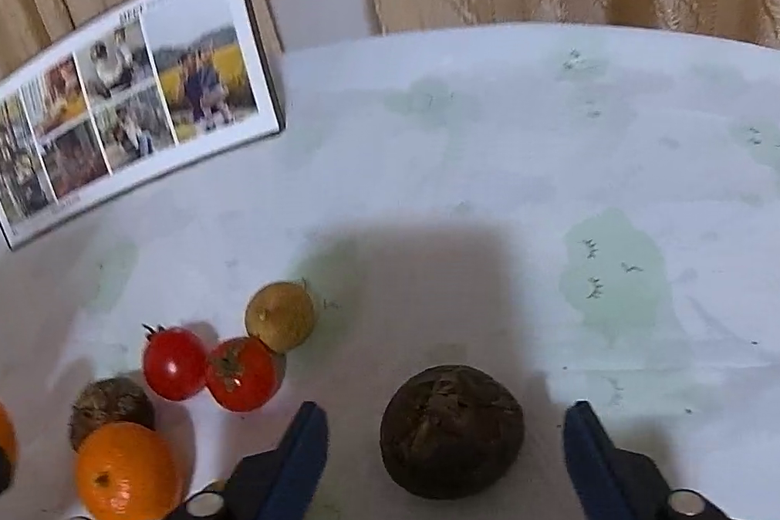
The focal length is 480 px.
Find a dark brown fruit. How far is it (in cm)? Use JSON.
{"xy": [453, 428], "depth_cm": 12.3}
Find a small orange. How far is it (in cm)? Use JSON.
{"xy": [127, 474], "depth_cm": 11.6}
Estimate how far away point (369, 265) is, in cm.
20.4
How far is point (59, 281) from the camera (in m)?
0.246
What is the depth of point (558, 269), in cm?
18.6
